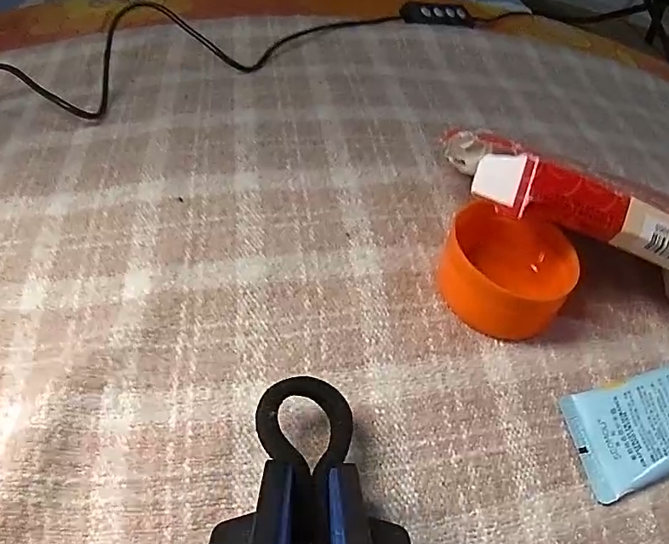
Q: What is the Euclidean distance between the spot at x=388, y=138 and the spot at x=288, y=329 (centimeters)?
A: Around 11.8 centimeters.
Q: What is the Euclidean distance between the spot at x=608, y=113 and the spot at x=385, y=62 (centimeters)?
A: Around 15.2 centimeters.
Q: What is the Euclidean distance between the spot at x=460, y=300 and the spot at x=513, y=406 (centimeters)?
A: Around 3.8 centimeters.
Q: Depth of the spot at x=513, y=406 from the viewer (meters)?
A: It's about 0.152 meters away.
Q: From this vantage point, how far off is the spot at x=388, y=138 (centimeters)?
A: 23.9 centimeters, roughly.
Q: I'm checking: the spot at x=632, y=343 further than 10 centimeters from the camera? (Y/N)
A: Y
